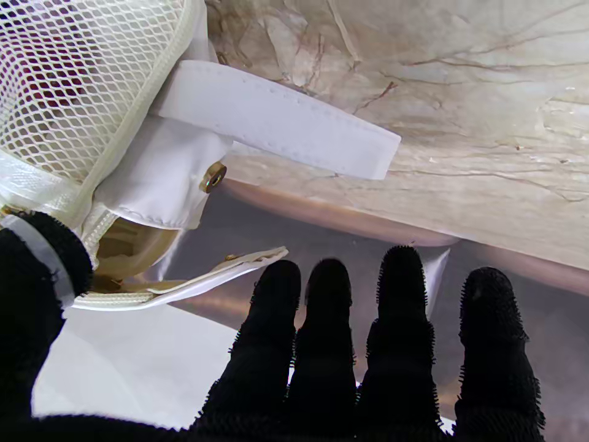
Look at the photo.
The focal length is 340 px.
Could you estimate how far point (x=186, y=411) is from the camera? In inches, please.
About 18.0 in

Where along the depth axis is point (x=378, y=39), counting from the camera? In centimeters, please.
About 13.8 cm

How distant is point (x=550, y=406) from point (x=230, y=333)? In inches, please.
About 15.8 in

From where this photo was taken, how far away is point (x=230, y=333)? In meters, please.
About 0.481 m

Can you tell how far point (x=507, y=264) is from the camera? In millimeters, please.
About 403 mm

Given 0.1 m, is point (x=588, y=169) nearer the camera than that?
No

